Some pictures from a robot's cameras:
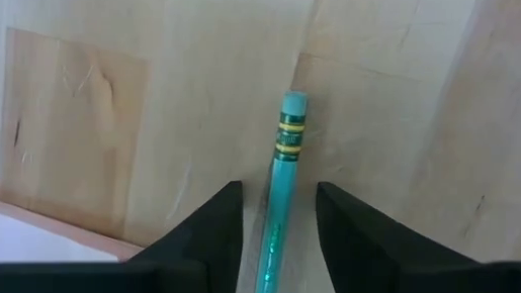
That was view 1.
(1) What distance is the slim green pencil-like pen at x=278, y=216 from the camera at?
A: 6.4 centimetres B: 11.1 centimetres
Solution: B
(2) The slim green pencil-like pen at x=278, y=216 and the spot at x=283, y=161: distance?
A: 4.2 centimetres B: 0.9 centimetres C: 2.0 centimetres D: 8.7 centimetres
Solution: C
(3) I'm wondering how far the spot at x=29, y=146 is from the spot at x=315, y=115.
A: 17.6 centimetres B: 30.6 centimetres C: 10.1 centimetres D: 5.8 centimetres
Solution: C
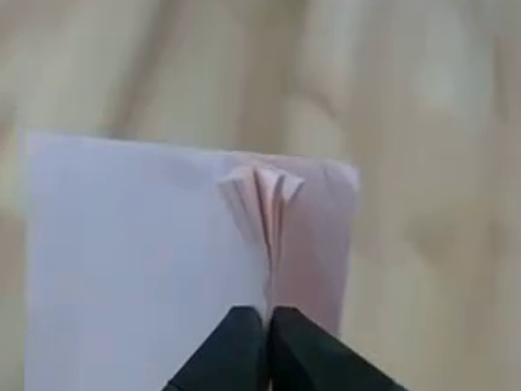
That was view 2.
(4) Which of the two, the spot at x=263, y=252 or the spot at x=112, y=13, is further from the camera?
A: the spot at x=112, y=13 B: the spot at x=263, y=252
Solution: A
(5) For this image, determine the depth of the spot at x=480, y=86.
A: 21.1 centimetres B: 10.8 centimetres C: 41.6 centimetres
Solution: C
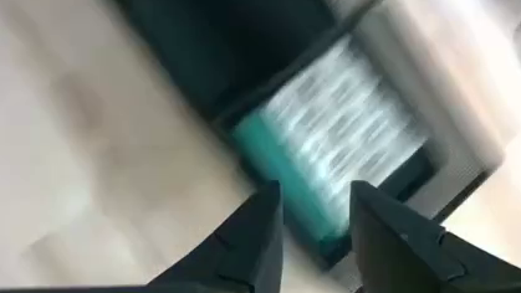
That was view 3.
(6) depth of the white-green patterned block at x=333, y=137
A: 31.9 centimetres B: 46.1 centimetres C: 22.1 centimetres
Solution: C
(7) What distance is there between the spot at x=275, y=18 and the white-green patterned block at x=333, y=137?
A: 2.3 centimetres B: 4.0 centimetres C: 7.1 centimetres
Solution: C
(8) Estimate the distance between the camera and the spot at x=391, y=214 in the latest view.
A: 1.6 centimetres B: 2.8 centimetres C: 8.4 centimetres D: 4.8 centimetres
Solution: C
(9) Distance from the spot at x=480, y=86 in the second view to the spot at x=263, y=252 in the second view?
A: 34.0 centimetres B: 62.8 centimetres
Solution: A
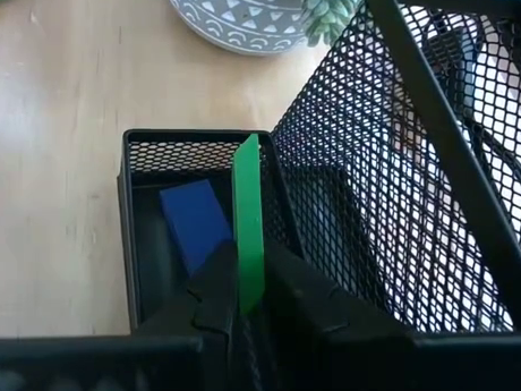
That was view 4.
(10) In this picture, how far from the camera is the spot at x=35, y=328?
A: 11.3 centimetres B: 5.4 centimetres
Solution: A
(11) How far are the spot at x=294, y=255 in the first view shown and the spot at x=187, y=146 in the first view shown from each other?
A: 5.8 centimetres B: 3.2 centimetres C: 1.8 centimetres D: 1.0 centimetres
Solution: A
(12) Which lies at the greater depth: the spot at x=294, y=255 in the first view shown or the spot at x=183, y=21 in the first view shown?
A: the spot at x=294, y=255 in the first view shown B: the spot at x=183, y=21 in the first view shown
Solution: A
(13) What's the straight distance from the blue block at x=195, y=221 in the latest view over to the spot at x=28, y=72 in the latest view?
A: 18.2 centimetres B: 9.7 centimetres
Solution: B
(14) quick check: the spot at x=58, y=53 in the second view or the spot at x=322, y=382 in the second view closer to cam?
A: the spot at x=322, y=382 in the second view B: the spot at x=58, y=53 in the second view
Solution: A
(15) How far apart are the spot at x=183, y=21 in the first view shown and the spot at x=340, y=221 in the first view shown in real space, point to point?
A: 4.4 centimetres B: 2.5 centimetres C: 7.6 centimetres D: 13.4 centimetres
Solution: C
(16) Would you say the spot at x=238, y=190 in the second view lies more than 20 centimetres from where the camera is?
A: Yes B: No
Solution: B
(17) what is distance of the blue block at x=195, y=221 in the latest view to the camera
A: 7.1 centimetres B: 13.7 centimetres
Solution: B
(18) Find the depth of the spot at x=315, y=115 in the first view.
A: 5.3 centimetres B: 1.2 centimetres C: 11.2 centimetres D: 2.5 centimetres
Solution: C
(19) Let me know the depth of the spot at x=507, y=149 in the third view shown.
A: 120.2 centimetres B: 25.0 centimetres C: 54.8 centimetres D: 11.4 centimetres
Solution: B
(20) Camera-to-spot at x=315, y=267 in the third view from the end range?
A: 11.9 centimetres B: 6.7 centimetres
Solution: A
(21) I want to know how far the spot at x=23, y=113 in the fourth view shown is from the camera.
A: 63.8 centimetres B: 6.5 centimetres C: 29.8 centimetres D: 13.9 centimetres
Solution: D
